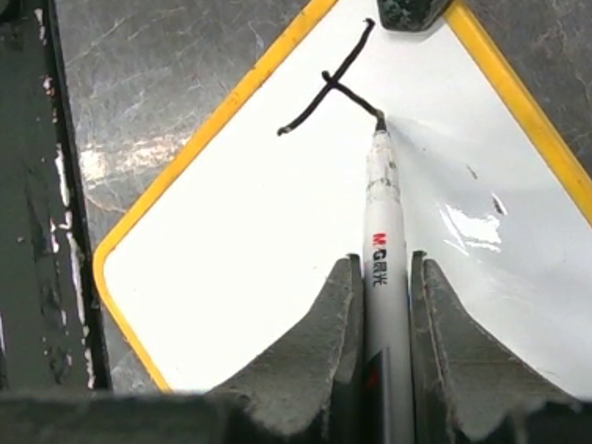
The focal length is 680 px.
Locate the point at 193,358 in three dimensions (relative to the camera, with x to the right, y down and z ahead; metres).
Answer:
(-0.040, 0.055, 0.286)

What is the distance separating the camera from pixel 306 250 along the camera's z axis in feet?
0.745

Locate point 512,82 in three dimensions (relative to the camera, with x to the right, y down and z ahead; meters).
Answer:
(0.055, -0.035, 0.165)

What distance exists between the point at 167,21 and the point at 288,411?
1.003 ft

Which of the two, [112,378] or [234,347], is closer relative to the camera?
[234,347]

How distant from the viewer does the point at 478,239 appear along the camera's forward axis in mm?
178

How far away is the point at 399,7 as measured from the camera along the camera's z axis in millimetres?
169

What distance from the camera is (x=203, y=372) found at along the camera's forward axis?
0.938 ft

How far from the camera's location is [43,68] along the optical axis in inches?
13.78

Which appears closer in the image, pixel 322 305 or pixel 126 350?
pixel 322 305

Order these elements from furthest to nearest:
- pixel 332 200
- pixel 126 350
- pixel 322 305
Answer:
pixel 126 350, pixel 332 200, pixel 322 305

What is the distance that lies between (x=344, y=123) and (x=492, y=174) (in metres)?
0.049

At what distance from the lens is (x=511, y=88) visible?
0.540 feet

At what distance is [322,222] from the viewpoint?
0.219 meters

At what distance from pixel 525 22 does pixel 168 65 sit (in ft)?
0.586

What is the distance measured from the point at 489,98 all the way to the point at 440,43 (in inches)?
0.76

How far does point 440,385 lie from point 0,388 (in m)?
0.311

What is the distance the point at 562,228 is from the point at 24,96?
277 mm

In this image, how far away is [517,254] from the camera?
0.178m

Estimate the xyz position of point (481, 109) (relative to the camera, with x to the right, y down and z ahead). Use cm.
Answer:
(4.8, -2.9, 17.1)

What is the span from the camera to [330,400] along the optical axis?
0.077 m

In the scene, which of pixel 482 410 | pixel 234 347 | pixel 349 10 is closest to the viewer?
pixel 482 410
